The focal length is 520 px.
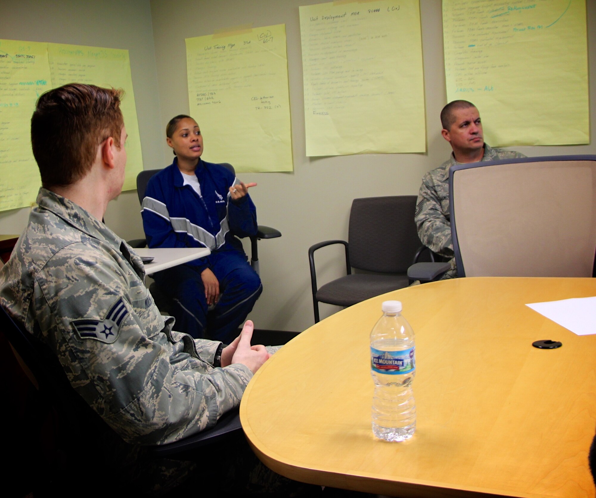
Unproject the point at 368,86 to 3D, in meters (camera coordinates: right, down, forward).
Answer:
(0.43, -0.98, 3.11)

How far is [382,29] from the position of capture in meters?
3.02

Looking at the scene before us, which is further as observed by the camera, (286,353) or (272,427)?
(286,353)

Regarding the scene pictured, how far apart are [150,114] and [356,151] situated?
1536mm

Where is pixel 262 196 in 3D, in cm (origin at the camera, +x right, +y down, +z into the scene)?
(-24, -36, 352)

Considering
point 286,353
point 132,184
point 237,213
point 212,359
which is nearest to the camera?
point 286,353

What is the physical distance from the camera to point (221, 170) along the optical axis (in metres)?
3.06

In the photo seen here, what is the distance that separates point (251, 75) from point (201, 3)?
24.3 inches

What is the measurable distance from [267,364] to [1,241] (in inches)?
69.3

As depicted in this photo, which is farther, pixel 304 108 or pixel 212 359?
pixel 304 108

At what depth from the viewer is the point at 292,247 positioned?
3.48 metres

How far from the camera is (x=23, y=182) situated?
110 inches

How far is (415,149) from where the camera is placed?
3.06 metres

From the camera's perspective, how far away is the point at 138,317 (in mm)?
1094

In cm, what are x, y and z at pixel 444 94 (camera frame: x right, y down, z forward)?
(84, -89, 296)

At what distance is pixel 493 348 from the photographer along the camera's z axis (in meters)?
1.07

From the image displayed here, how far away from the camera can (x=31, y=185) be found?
2811 mm

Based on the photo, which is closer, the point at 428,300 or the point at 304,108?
the point at 428,300

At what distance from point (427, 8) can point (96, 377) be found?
110 inches

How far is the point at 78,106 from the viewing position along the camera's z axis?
1095 mm

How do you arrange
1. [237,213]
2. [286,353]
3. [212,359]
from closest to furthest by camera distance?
1. [286,353]
2. [212,359]
3. [237,213]

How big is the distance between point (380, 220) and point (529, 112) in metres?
0.99

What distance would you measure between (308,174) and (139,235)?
1298 mm
